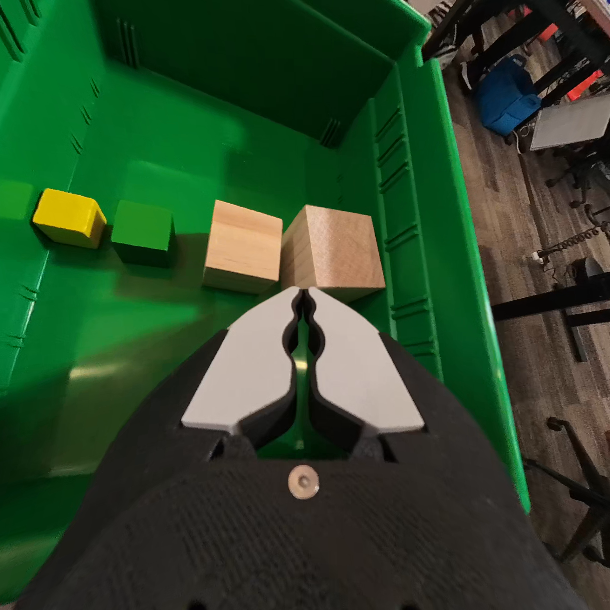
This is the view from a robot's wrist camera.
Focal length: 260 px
Checking the green cube @ (143, 232) against point (537, 121), the one with less depth is the green cube @ (143, 232).
For point (91, 173) versus the yellow cube @ (67, 216), closer to the camera is the yellow cube @ (67, 216).
The distance from the camera to the large wooden cube @ (336, 246) is 6.1 inches.
A string stretched from the green cube @ (143, 232) to the yellow cube @ (67, 216) would measure 1.3 inches.
Of the smaller wooden cube @ (242, 246) and point (344, 440), the one in front from the camera's view is point (344, 440).
Measured in 3D, the distance from the large wooden cube @ (336, 246) to the green bin @ (416, 231) is 1.9 inches.
